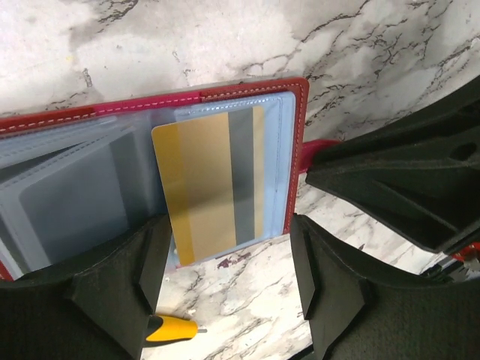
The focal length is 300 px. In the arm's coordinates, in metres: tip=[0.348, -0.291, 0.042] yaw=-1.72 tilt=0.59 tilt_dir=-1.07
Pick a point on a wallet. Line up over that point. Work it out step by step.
Wallet: pixel (207, 157)
Where the gripper would land: (218, 207)
Error right in the picture ≈ -0.005 m
Error up in the picture ≈ 0.032 m
Picture right, in the arm's axes = (cos(yaw), sin(yaw)) = (cos(-1.72), sin(-1.72)) = (-0.149, -0.989)
Picture up, in the arm's axes = (-sin(yaw), cos(yaw)) = (0.989, -0.149)
Move = error right × picture right + error up × picture up = -0.005 × (-0.149, -0.989) + 0.032 × (0.989, -0.149) = (0.032, 0.000) m
Goal = tip + move = (0.348, -0.291) + (0.032, 0.000) = (0.380, -0.291) m
Distance to move = √(0.032² + 0.000²) = 0.032 m
Lined up before the move (within 0.02 m)? 0.032 ≥ 0.02, so no
